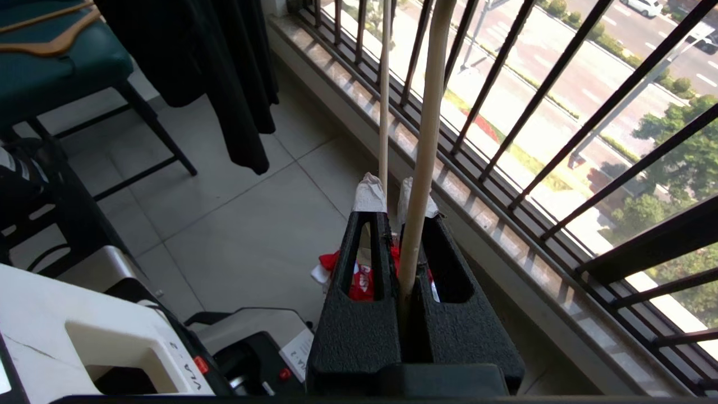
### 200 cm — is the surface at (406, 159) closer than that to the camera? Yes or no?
yes

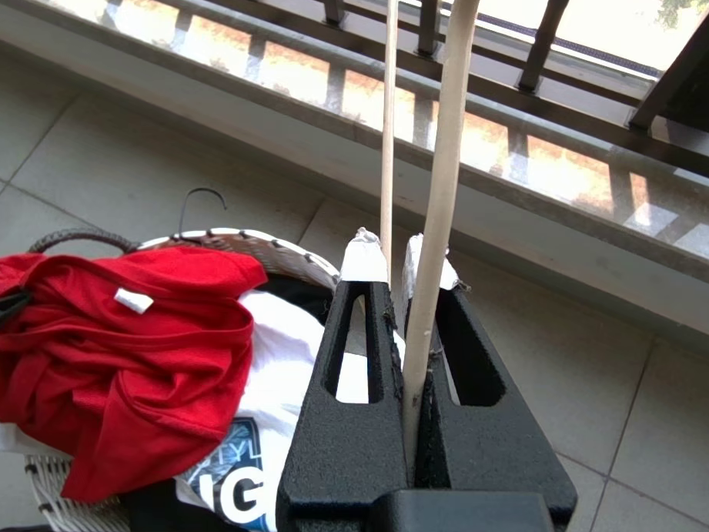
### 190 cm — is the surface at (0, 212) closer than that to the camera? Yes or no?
yes

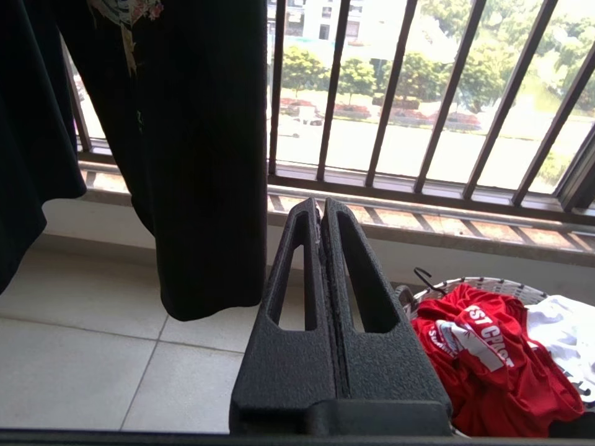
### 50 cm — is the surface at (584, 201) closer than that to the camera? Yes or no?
no

